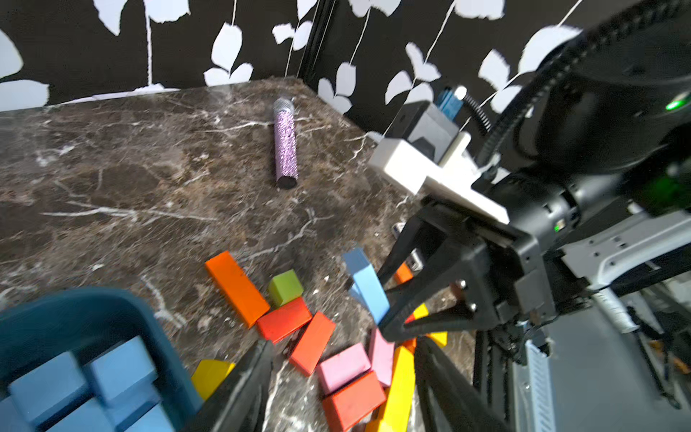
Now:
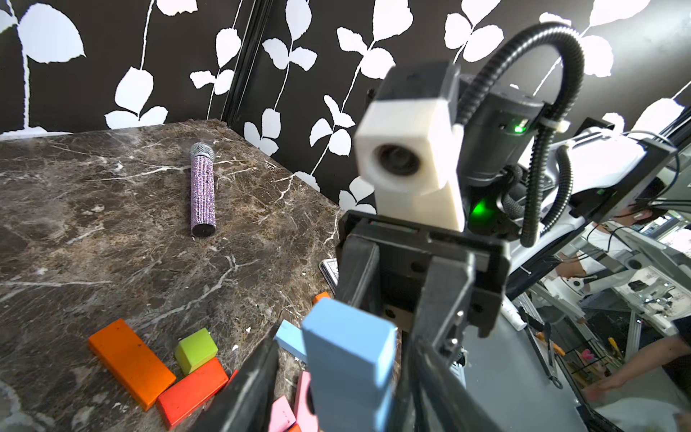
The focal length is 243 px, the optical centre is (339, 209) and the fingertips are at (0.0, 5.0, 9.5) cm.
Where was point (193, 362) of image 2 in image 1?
[284, 298]
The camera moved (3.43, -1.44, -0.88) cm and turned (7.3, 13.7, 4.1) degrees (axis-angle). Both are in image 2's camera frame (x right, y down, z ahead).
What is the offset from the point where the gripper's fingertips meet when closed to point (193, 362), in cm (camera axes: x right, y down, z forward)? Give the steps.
Same point in image 1: (284, 298)
Lens distortion: small
With the camera's turn undone = (284, 298) rotated by (-7.3, -13.7, -4.1) degrees = (221, 352)
Parallax in x = 221 - 193 = 28 px
Pixels from centre = 221 - 339 = -118 px
Depth = (focal length × move right - pixels from centre × move ahead) / parallax = (243 × 3.43 - (-118) × (-0.88)) / 28 = (833.49 - 103.84) / 28 = 729.65 / 28 = 26.1 cm
Right of the camera ≈ -15.8 cm
Down from the camera ≈ 15.5 cm
Offset = (right, down, depth) - fingertips = (-15.8, 15.5, 26.1) - (0.0, 5.0, 9.5) = (-15.8, 10.5, 16.6) cm
Between the fingers? no
